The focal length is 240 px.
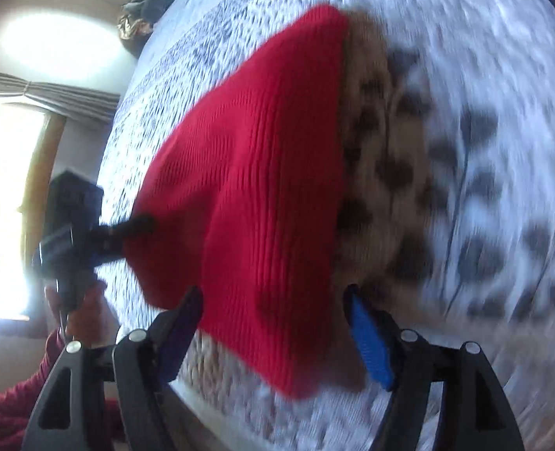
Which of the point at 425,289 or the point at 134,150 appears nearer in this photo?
the point at 425,289

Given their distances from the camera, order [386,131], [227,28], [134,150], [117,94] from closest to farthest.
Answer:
[386,131]
[227,28]
[134,150]
[117,94]

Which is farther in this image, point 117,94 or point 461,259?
point 117,94

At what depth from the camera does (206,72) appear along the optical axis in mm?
335

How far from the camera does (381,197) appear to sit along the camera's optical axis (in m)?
0.12

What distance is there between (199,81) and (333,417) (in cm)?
46.8

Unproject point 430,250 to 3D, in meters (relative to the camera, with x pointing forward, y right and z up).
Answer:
(0.095, 0.071, -0.011)

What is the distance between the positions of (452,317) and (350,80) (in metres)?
0.15

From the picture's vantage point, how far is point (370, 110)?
122 millimetres

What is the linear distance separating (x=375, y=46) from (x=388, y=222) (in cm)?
12.1

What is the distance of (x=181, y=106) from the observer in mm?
372

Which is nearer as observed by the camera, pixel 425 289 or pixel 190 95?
pixel 425 289

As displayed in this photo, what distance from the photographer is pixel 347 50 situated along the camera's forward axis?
13.2cm

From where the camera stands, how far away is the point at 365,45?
123 mm

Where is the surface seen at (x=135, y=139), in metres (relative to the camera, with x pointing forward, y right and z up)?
(0.547, -0.390, 0.241)

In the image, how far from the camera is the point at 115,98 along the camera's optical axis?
114.6cm

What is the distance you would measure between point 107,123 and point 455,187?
1.72m

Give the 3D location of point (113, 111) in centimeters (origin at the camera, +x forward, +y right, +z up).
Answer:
(115.3, -105.8, 74.5)

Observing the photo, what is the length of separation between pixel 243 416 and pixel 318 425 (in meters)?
0.09

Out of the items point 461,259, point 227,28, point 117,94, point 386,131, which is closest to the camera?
point 461,259

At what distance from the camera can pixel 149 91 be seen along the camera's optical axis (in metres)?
0.60

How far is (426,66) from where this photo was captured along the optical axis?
0.10 metres

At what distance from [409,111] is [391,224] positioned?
0.210 ft
